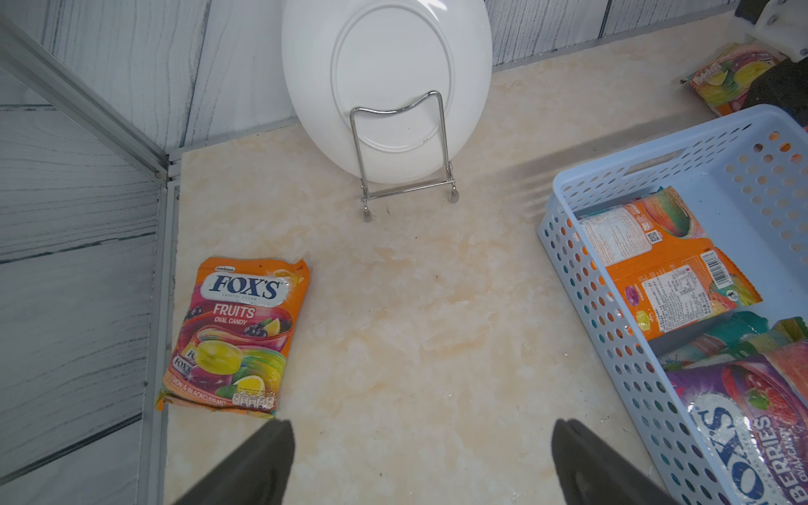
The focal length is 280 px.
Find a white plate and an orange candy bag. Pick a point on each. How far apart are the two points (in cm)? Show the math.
White plate: at (368, 53), depth ≈ 24.0 cm
Orange candy bag: at (231, 351), depth ≈ 28.9 cm
Offset in the image plane ≈ 29.1 cm
Depth offset = 28.9 − 24.0 = 4.9 cm
Total distance = √(offset in the image plane² + depth offset²) = √(29.1² + 4.9²) = 29.5 cm
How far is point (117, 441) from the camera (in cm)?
30.5
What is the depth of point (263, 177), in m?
0.391
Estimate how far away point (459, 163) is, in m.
0.379
